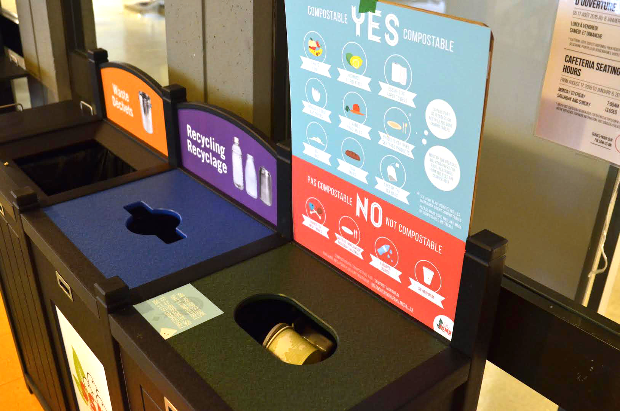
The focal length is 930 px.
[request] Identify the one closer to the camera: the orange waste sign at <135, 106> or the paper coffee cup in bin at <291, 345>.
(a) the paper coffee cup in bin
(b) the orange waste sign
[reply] a
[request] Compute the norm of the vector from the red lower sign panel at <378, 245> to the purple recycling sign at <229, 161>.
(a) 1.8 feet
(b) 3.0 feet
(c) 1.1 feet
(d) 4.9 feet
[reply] a
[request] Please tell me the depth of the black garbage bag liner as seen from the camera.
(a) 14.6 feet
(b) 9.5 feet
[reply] b
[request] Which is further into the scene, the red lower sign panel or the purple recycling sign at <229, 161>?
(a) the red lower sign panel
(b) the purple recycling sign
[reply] b
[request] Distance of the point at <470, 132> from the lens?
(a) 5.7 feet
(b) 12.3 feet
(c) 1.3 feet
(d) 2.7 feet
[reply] a
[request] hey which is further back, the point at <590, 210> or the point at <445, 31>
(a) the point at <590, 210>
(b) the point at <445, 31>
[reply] a
